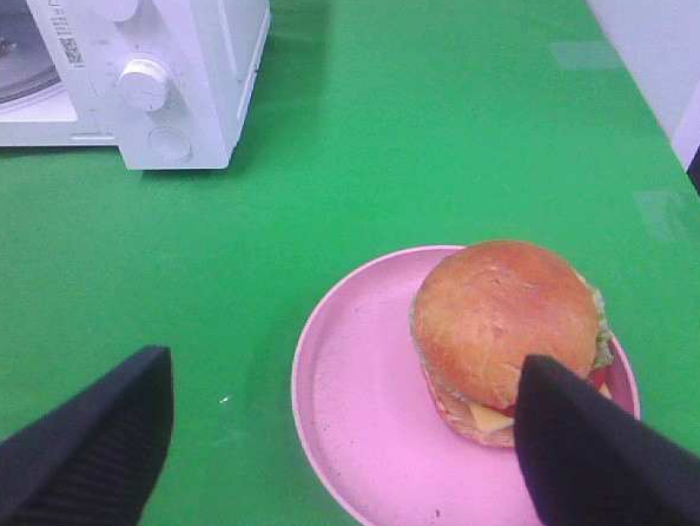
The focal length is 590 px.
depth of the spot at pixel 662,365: 15.6 inches.
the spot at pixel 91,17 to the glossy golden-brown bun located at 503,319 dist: 14.1 inches.
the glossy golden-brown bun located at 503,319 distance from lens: 12.1 inches.
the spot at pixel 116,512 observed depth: 3.6 inches.
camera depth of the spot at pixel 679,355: 15.8 inches.
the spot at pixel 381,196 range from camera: 20.3 inches.
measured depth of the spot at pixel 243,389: 15.6 inches.
